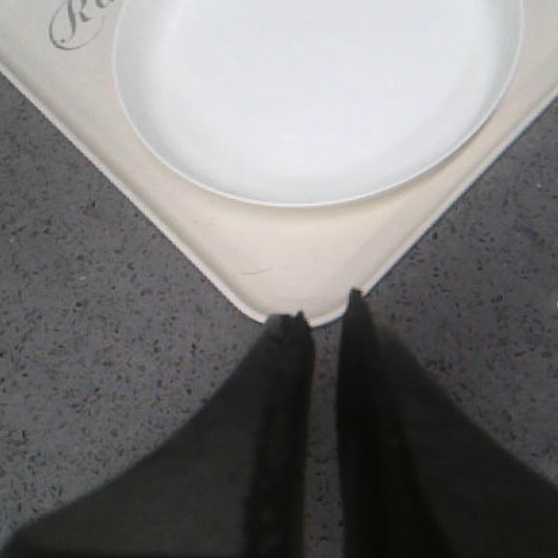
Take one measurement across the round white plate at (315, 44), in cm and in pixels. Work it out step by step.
Real size ≈ 18.2 cm
Edges: (114, 50), (517, 50)
Size in pixels = 517 - 114 = 403 px
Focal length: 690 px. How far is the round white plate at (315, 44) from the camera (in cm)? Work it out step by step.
Depth = focal length * real size / size in pixels = 690 * 18.2 / 403 = 31.2 cm
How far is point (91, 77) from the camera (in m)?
0.34
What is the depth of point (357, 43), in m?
0.33
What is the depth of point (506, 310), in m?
0.27
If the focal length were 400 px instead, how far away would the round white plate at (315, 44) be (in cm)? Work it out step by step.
Depth = focal length * real size / size in pixels = 400 * 18.2 / 403 = 18.1 cm
